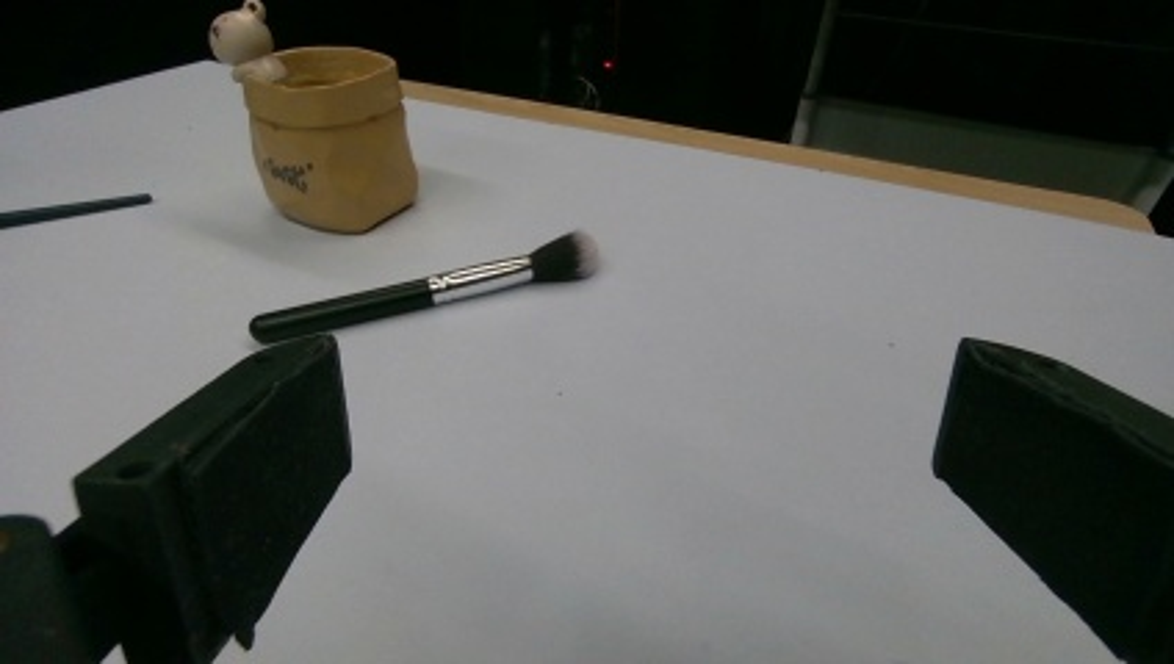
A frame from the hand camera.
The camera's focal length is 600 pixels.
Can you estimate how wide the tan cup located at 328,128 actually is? The true width of the tan cup located at 328,128 is 7.9 centimeters.
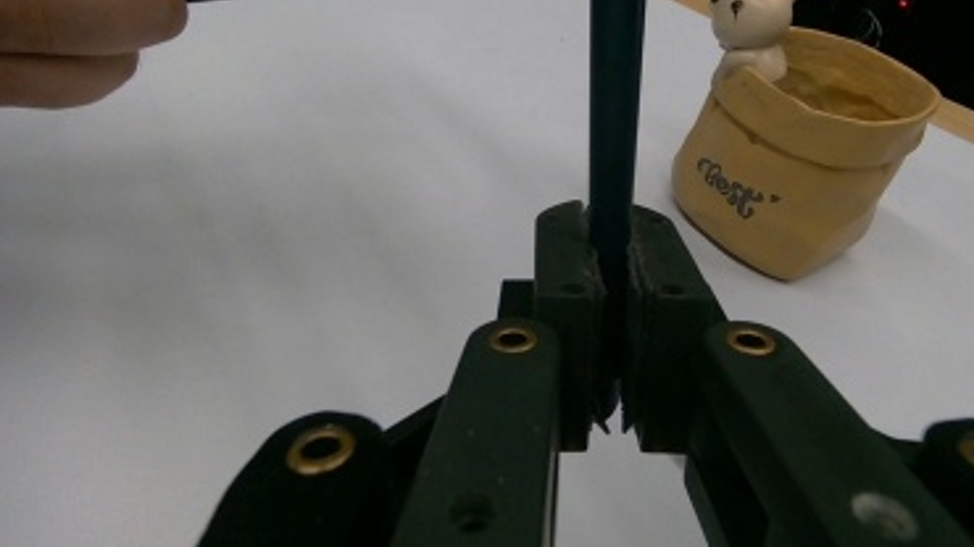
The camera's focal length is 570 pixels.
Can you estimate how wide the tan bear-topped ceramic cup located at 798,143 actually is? The true width of the tan bear-topped ceramic cup located at 798,143 is 7.3 centimeters.
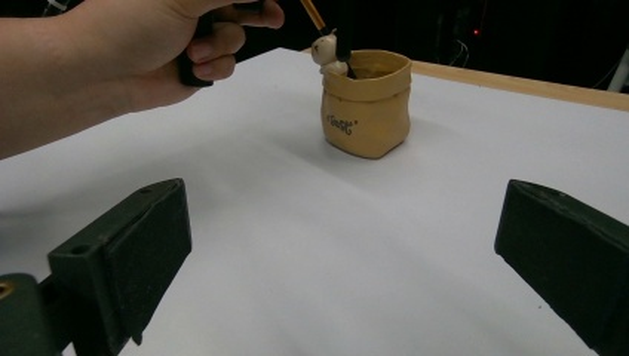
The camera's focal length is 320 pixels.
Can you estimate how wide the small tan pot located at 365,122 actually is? The true width of the small tan pot located at 365,122 is 7.5 centimeters.
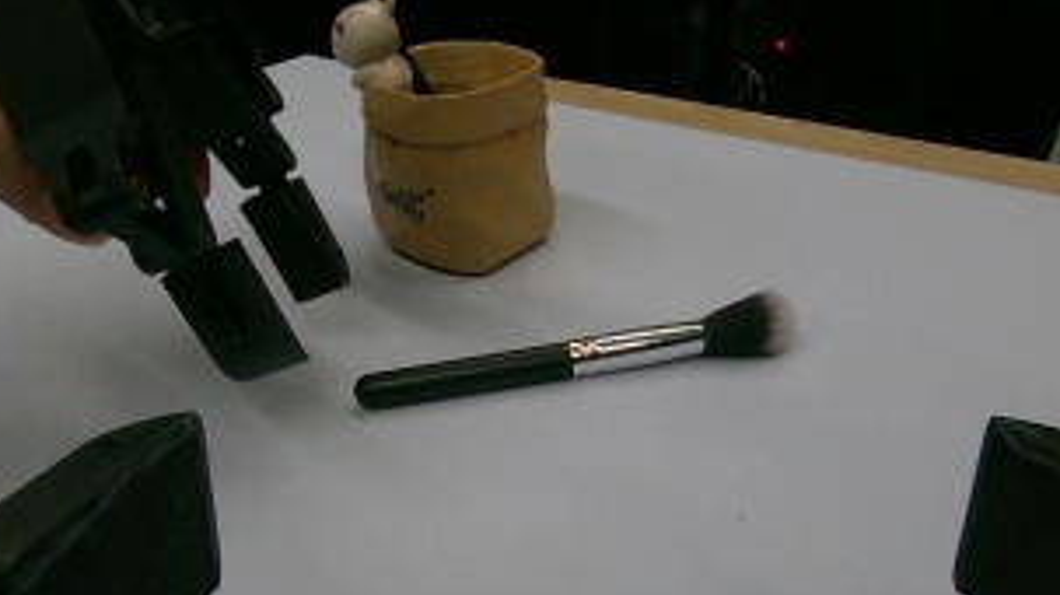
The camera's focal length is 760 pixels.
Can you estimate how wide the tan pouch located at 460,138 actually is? The true width of the tan pouch located at 460,138 is 7.5 centimeters.
